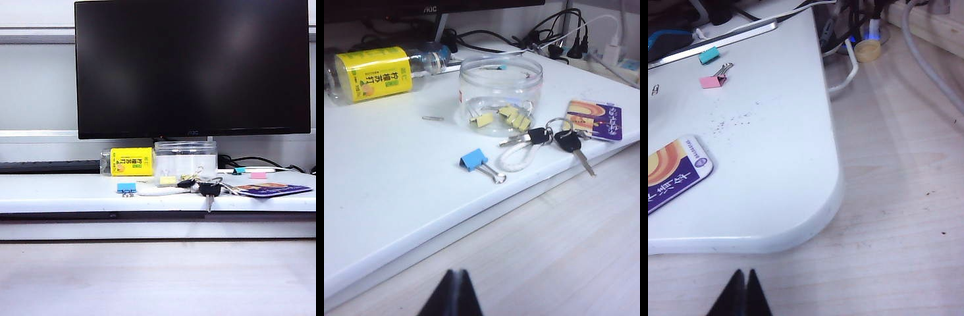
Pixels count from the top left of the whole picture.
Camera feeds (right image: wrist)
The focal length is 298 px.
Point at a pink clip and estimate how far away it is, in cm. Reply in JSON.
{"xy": [713, 80], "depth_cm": 32.7}
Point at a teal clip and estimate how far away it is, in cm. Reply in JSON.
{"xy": [709, 55], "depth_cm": 38.1}
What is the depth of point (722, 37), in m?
0.420
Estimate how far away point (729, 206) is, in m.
0.197
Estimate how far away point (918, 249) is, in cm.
19.6
